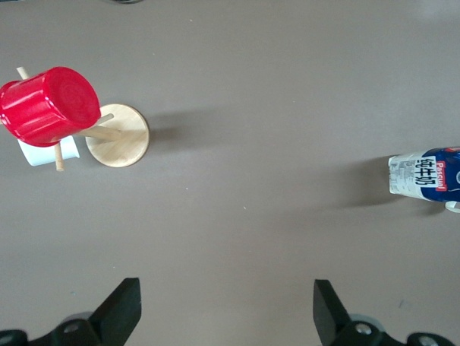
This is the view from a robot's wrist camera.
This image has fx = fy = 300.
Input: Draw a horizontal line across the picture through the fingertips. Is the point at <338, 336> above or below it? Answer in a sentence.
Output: The point at <338, 336> appears below the fingertips in the picture.
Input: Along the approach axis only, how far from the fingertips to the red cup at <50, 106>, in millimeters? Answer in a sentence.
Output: Projected onto the approach axis, the distance from the fingertips to the red cup at <50, 106> comes to 141 millimeters.
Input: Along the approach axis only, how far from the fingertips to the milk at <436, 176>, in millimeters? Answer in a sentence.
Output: Projected onto the approach axis, the distance from the fingertips to the milk at <436, 176> comes to 305 millimeters.
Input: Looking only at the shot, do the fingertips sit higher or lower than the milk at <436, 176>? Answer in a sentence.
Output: In the shot, the fingertips appear lower than the milk at <436, 176>.
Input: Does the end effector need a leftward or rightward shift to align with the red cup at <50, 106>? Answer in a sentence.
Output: Horizontally, the red cup at <50, 106> is offset from the gripper to the left.
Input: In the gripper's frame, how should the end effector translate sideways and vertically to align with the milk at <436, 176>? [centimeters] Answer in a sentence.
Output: Aligning the claw with the milk at <436, 176> in the gripper's frame takes 31.4 centimeters right and 5.0 centimeters up.
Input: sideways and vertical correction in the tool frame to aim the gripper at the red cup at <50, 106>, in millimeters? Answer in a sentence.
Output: The in-plane displacement from the gripper axis to the red cup at <50, 106> amounts to 186 millimeters left and 130 millimeters up.
